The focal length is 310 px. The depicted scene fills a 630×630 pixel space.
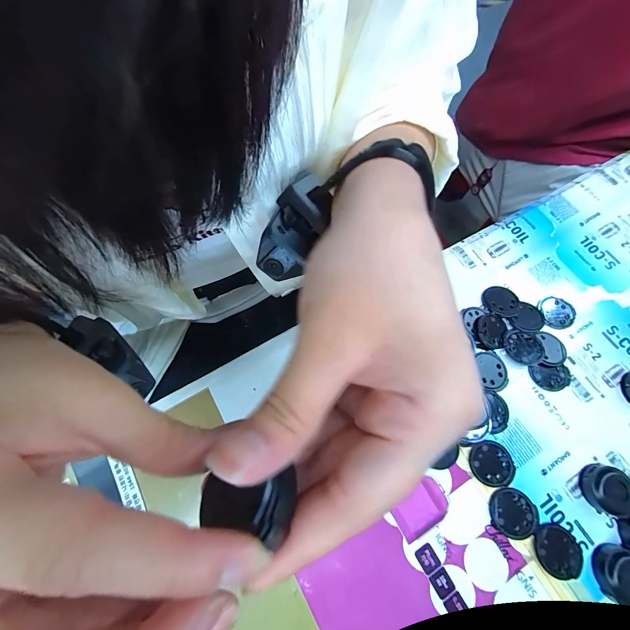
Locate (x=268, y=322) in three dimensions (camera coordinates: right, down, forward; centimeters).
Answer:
(-4.7, 0.8, 30.7)

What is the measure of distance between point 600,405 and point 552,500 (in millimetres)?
86

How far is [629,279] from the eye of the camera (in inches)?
11.12

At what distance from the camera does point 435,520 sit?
0.681 feet

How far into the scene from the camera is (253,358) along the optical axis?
246mm

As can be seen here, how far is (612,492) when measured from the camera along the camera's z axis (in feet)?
0.696

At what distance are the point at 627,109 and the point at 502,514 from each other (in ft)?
2.212

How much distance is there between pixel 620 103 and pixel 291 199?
68.2 cm

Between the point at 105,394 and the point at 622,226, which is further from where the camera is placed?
the point at 622,226

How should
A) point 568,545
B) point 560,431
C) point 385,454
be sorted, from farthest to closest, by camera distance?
1. point 560,431
2. point 568,545
3. point 385,454

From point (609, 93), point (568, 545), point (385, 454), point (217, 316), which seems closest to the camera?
point (385, 454)

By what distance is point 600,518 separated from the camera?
209 mm

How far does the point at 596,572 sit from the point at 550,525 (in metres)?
0.034

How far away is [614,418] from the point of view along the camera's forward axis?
0.235 m

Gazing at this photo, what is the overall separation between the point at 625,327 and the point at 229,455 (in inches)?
13.46

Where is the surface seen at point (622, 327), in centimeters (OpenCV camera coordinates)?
(26.1, 1.1, 26.2)

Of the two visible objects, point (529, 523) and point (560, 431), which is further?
point (560, 431)

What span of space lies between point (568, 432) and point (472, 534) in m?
0.105

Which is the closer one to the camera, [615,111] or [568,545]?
[568,545]

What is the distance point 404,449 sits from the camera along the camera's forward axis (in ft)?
0.257

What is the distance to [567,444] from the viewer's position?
0.741ft

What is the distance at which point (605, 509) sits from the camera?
0.692 feet

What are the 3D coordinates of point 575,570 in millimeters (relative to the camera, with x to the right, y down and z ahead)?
(167, 164, 197)
